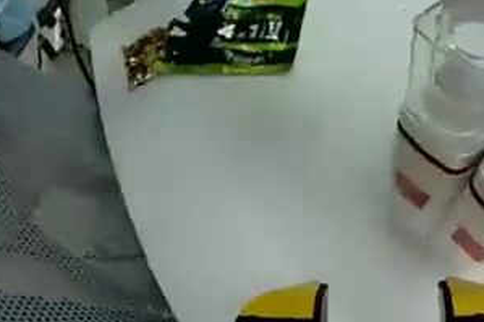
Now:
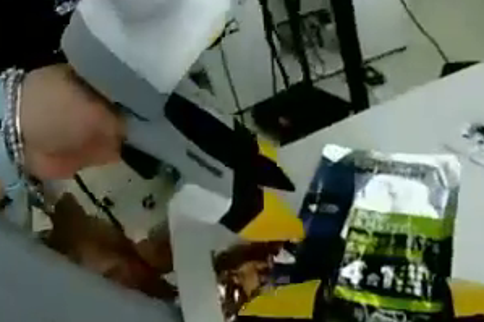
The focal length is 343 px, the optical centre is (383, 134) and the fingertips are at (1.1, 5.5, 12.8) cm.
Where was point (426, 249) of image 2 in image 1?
[284, 12]
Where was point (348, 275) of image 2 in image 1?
[224, 33]
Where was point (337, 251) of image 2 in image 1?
[217, 22]
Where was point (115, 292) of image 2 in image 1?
[44, 81]
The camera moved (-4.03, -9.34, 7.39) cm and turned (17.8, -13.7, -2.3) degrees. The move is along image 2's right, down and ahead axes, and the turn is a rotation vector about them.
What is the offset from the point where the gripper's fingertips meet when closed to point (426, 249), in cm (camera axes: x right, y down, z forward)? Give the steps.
Same point in image 1: (284, 12)
Lens distortion: too large to triangulate
Depth by eye ~ 21.9 cm
Right of the camera ~ 2.9 cm
Down from the camera ~ 7.7 cm
From the fingertips = (right, down, depth) - fingertips = (2.9, 7.7, 21.9) - (1.1, 5.5, 12.8) = (1.8, 2.2, 9.1) cm
Between the fingers? no
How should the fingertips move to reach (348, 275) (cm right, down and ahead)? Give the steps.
Same point in image 1: (224, 33)
Lens distortion: too large to triangulate
Depth by eye ~ 20.8 cm
Right of the camera ~ -2.2 cm
Down from the camera ~ 9.2 cm
From the fingertips = (right, down, depth) - fingertips = (-2.2, 9.2, 20.8) - (1.1, 5.5, 12.8) = (-3.3, 3.7, 8.0) cm
Between the fingers? no
